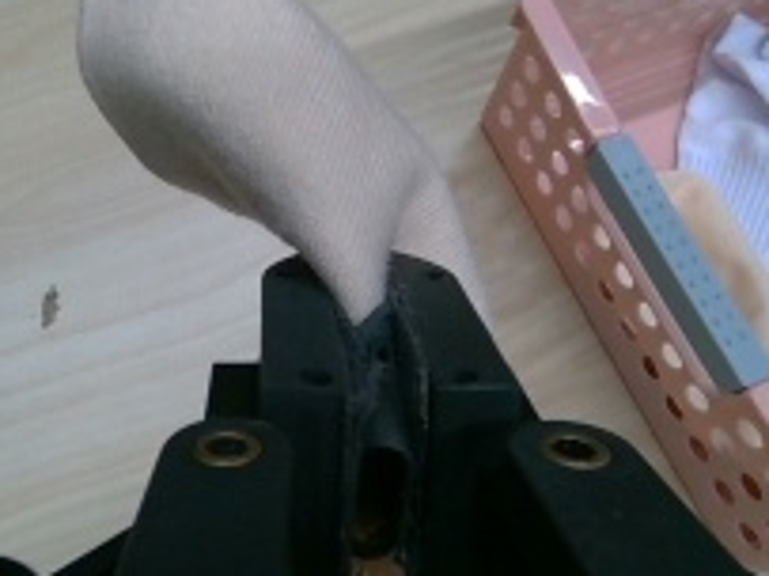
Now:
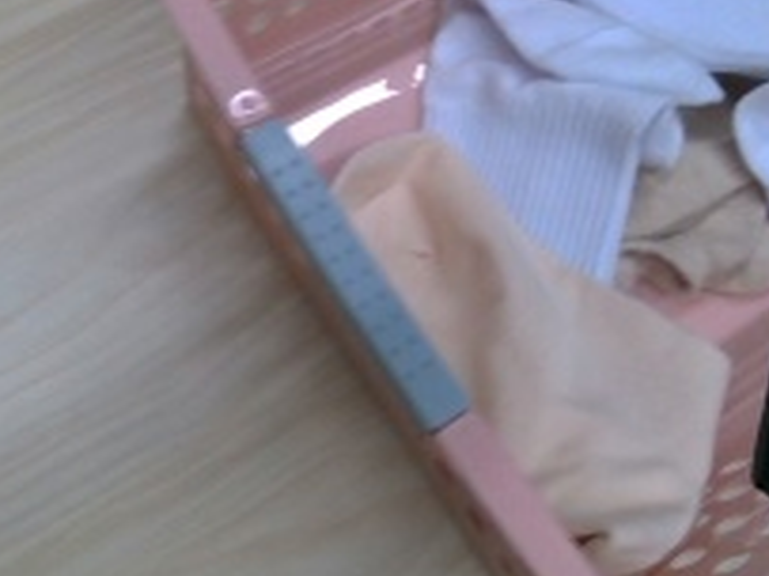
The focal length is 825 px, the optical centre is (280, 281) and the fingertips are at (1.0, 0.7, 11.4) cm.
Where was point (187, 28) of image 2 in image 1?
[552, 57]
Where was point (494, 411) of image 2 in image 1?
out of view
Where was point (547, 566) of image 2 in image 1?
out of view
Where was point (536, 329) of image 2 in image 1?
out of view
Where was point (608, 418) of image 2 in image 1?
out of view
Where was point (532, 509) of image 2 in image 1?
out of view
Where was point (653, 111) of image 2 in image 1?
out of view
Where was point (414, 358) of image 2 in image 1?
[731, 329]
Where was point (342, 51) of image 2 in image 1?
[616, 96]
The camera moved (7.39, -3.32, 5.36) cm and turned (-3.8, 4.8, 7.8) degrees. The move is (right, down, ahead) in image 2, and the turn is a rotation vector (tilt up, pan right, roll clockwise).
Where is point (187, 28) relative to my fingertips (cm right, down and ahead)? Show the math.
In image 1: (552, 57)
Lens distortion: small
With the camera's turn undone = (552, 57) rotated by (3.8, -4.8, -7.8) degrees = (446, -28)
Shift in x = 446 − 187 = 259 px
Pixels from centre = 446 − 280 = 166 px
Depth = (focal length × move right − pixels from centre × move ahead) ÷ shift = (825 × 7.39 − 166 × 5.36) ÷ 259 = (6096.75 − 889.76) ÷ 259 = 5206.99 ÷ 259 = 20.1 cm
Right of the camera = (x − centre x) × depth ÷ focal length = (187 − 280) × 20.1 ÷ 825 = -2.3 cm
Down from the camera = (y − centre y) × depth ÷ focal length = (28 − 281) × 20.1 ÷ 825 = -6.2 cm
Offset = (right, down, depth) − fingertips = (-2.3, -6.2, 20.1) − (1.0, 0.7, 11.4) = (-3.3, -6.9, 8.7) cm
Is that point where the fingertips would close? no
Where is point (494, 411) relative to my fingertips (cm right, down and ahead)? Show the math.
In image 1: out of view, so can't triangulate
Depth by eye ≈ 21.7 cm
Right of the camera = (x − centre x) × depth ÷ focal length = (494 − 280) × 21.7 ÷ 825 = 5.6 cm
Down from the camera = (y − centre y) × depth ÷ focal length = (411 − 281) × 21.7 ÷ 825 = 3.4 cm
Offset = (right, down, depth) − fingertips = (5.6, 3.4, 21.7) − (1.0, 0.7, 11.4) = (4.6, 2.7, 10.3) cm
Is that point where the fingertips would close? no
